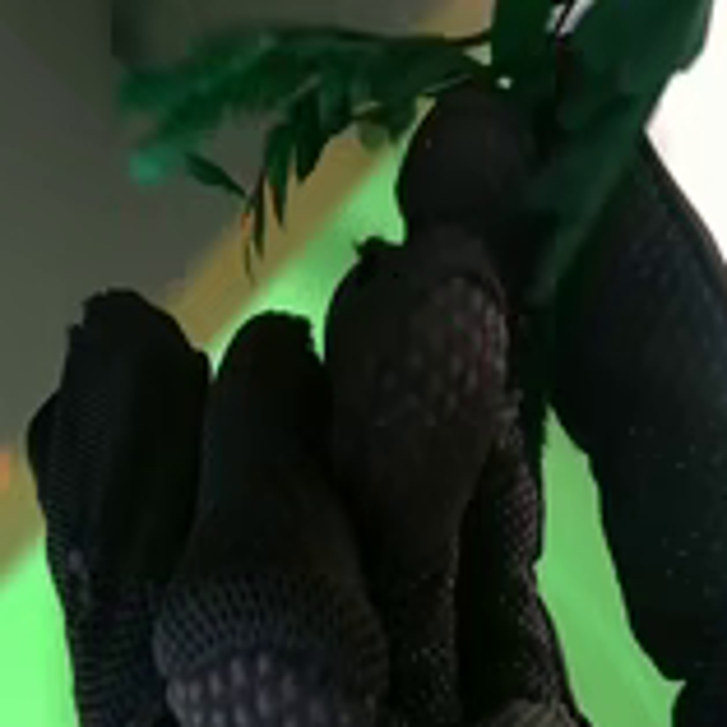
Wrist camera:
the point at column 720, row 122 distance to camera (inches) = 97
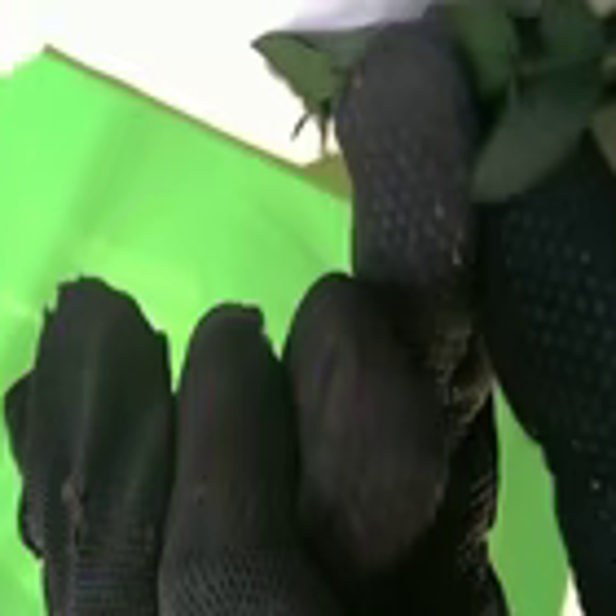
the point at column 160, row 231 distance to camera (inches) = 44
